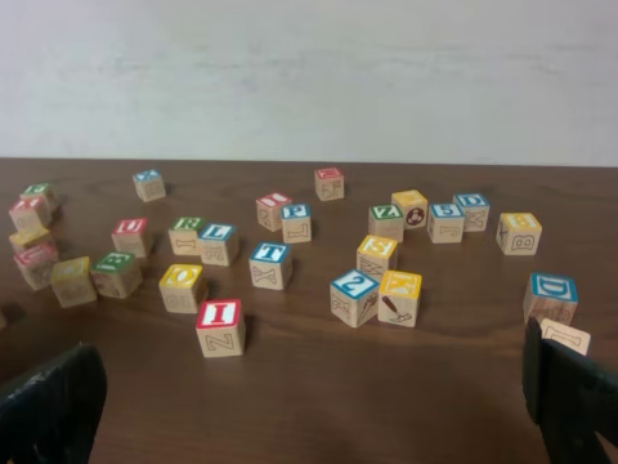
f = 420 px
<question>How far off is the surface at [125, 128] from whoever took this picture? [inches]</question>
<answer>25.9 in</answer>
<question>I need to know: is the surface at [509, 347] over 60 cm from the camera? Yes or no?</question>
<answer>no</answer>
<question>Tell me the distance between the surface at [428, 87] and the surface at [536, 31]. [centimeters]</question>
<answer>13.6 cm</answer>
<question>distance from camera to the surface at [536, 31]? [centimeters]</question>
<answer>49.1 cm</answer>
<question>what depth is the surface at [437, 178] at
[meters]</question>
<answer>0.552 m</answer>
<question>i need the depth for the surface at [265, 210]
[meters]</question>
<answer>0.453 m</answer>
